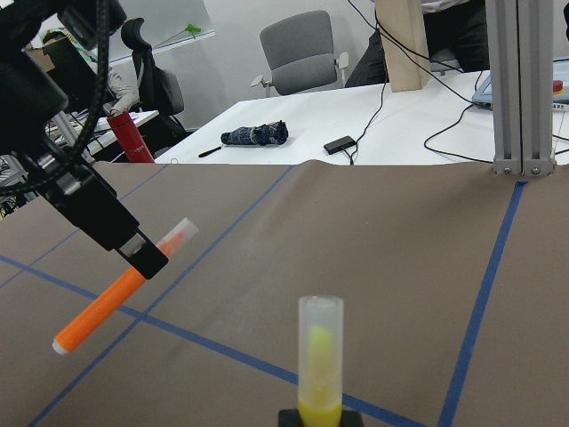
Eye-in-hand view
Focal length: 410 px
(1) For this image, determine the depth of the spot at (482,127).
(A) 535.2 centimetres
(B) 90.3 centimetres
(C) 163.4 centimetres
(D) 295.8 centimetres
Solution: B
(2) Guess how far the spot at (1,312) is from the lens.
(A) 69.9 centimetres
(B) 308.4 centimetres
(C) 146.8 centimetres
(D) 647.7 centimetres
Solution: A
(3) i need the depth for the spot at (523,50)
(A) 45.7 centimetres
(B) 70.1 centimetres
Solution: A
(4) which is nearer, the spot at (364,115) or the spot at (561,401)
(A) the spot at (561,401)
(B) the spot at (364,115)
Solution: A
(5) How far away does the spot at (410,344) sit from the point where this was shot?
(A) 23.2 centimetres
(B) 13.7 centimetres
(C) 66.2 centimetres
(D) 39.2 centimetres
Solution: D
(6) camera to the spot at (36,208) distance pls
(A) 110.8 centimetres
(B) 156.3 centimetres
(C) 220.5 centimetres
Solution: A
(7) Let me check the distance from the spot at (482,127) to the spot at (561,401).
(A) 18.1 centimetres
(B) 36.0 centimetres
(C) 9.1 centimetres
(D) 71.6 centimetres
Solution: D
